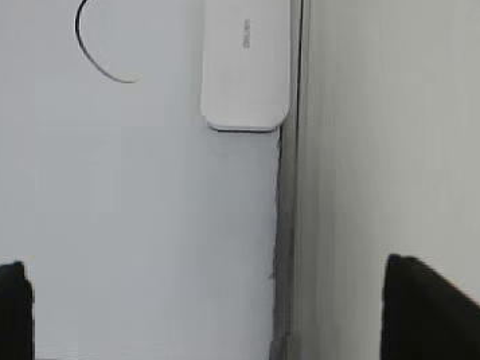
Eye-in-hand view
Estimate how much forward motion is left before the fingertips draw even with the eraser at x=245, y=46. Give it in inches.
14.8 inches.
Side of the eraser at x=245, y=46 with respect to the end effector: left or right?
Right.
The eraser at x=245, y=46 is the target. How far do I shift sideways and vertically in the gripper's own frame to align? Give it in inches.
Right: 1.5 inches, down: 1.8 inches.
